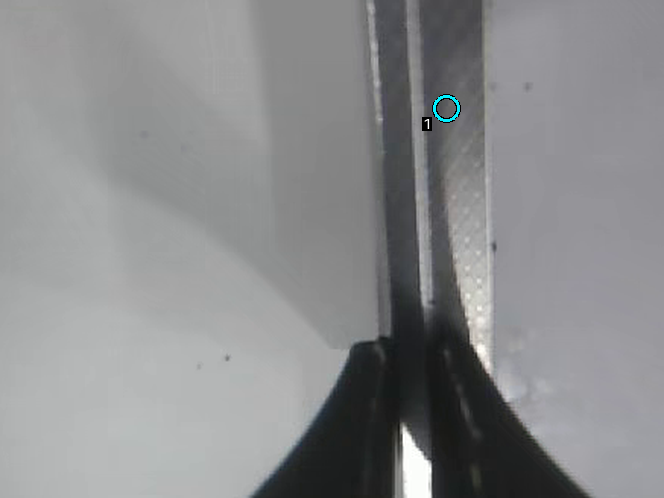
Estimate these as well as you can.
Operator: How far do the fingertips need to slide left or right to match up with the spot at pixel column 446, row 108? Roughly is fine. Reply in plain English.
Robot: Should be 4 millimetres to the right.
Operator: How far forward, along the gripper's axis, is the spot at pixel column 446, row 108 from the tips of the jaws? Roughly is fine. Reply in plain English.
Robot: Approximately 9 millimetres.
